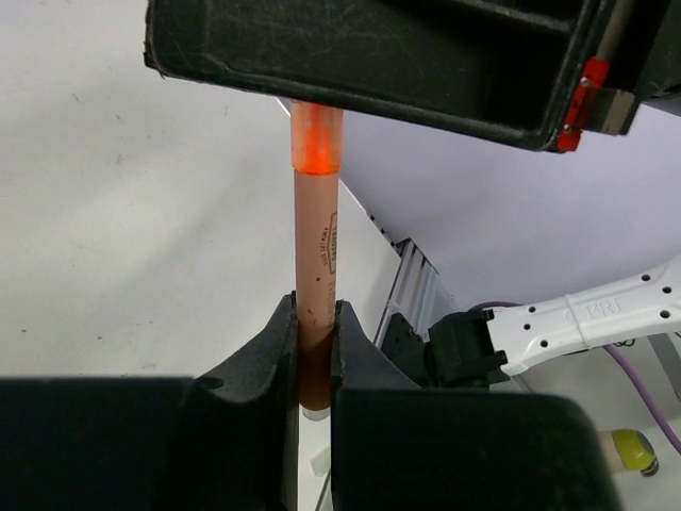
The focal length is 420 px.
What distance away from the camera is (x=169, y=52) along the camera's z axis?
6.9cm

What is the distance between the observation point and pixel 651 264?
0.636 meters

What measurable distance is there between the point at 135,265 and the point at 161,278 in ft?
0.075

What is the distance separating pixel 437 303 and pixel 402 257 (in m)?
0.106

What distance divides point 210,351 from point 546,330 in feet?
1.042

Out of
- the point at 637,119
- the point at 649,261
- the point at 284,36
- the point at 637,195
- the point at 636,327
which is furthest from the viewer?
the point at 649,261

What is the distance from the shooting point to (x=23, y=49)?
13.45 inches

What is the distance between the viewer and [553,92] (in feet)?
0.285

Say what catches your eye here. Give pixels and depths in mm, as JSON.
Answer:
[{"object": "upright orange pen", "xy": [316, 245], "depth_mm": 102}]

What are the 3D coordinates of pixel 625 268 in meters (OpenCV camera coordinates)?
(0.454, 0.017, 0.654)

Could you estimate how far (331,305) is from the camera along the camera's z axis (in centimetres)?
11.1

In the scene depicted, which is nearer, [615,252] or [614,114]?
[614,114]

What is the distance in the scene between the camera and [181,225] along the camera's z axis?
15.31 inches

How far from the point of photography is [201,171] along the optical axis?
437 mm

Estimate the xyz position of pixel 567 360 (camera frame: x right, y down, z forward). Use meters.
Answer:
(0.526, 0.235, 0.950)

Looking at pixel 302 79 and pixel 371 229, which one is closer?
pixel 302 79

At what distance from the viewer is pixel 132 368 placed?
0.302 meters

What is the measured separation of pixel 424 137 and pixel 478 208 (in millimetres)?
146
